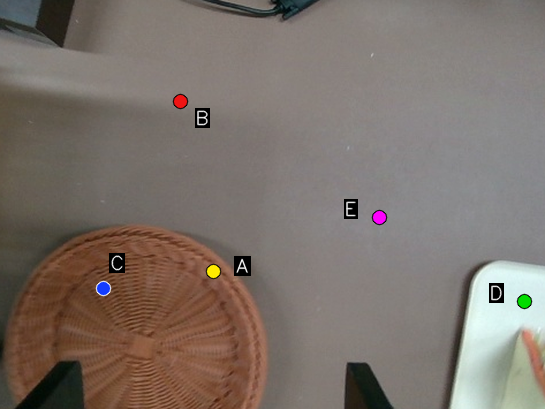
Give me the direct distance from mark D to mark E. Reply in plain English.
Taking depth into account, mark D and mark E are 20.4 cm apart.

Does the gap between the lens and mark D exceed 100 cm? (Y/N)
N

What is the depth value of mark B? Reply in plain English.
Mark B lies at roughly 53.4 cm from the camera.

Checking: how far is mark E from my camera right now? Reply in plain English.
The camera is separated from mark E by 54.3 cm.

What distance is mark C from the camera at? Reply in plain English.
In this image, the depth of mark C is roughly 51.9 cm.

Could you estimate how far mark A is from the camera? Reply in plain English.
The range from the camera to mark A is 48.1 cm.

